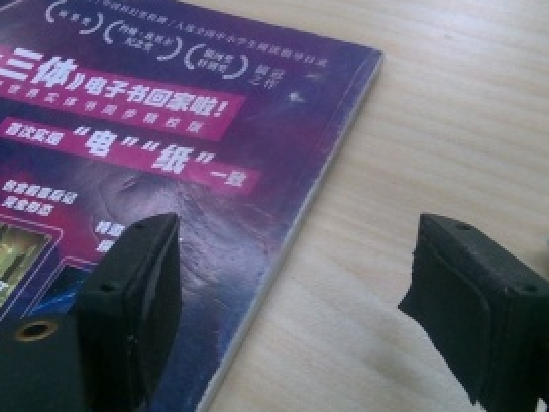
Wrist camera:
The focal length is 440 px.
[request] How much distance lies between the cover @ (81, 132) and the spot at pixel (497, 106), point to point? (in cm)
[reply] About 16.3 cm.
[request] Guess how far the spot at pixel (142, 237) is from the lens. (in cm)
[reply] Roughly 8.4 cm from the viewpoint.
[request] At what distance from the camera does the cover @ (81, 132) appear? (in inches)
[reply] The cover @ (81, 132) sits about 6.8 in away.
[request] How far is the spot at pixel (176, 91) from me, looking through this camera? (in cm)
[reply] Its depth is about 17.9 cm.
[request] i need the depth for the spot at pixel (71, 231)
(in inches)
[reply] 6.0 in.
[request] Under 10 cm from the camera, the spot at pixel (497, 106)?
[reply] no
